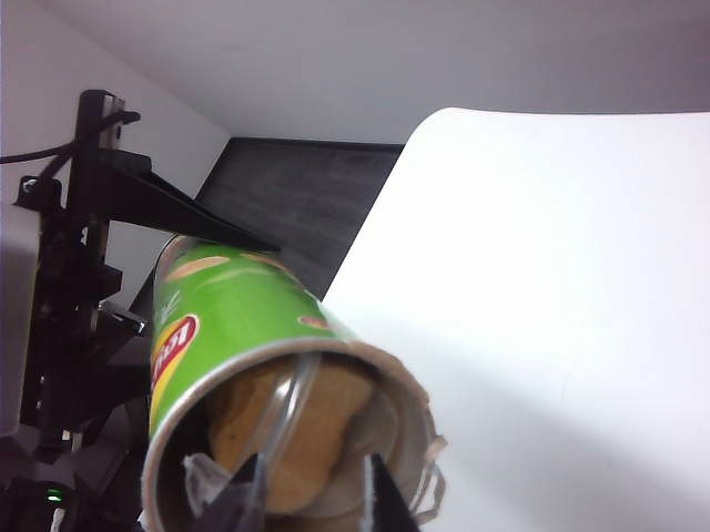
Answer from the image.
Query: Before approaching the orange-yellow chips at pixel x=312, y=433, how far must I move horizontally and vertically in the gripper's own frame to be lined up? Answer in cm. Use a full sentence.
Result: It's 0.4 centimetres left and 2.1 centimetres down in the gripper's frame.
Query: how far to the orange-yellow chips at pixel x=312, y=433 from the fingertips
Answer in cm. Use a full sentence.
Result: The gap from the gripper tips to the orange-yellow chips at pixel x=312, y=433 is around 3.2 centimetres.
